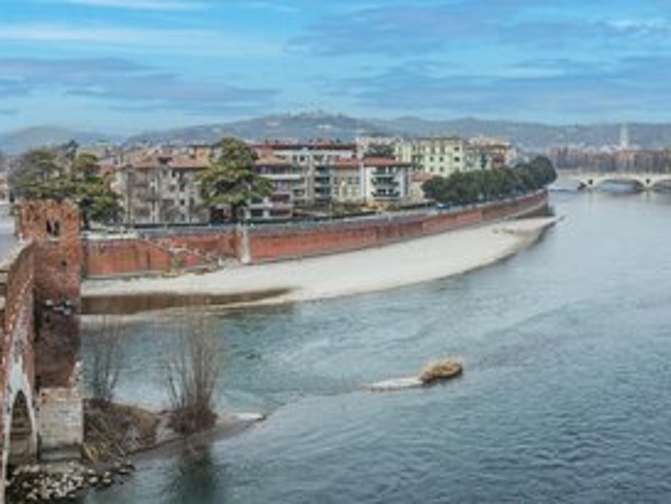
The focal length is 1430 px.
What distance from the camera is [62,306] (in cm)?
2955

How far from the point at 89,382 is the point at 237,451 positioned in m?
5.28

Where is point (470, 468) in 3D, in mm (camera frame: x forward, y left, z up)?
(28859, -2735, -4377)

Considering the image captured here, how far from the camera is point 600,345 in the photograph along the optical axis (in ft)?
146

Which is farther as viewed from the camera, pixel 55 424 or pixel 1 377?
pixel 55 424

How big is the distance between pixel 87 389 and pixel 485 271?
1587 inches

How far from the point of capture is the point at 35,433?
27786mm

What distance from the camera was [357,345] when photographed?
149 ft

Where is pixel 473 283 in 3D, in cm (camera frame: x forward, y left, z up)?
(6515, -629, -146)

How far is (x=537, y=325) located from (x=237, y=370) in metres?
13.1

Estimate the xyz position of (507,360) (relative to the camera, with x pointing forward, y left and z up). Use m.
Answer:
(41.94, -5.06, -3.18)

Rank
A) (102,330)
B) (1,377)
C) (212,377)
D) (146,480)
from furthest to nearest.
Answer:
(102,330)
(212,377)
(146,480)
(1,377)

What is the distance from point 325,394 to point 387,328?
1313cm

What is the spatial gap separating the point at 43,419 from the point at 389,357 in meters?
16.2

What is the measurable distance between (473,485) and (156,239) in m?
44.5

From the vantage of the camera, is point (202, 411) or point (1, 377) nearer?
point (1, 377)

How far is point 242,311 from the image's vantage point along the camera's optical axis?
55304 millimetres

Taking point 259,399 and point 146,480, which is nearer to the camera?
point 146,480

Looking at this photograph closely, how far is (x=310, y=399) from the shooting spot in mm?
36004

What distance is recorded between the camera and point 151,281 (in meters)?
66.2

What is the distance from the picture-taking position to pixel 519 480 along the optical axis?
27.9 m

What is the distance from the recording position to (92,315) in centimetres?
5384

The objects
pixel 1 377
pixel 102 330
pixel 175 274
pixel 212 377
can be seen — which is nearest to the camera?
pixel 1 377
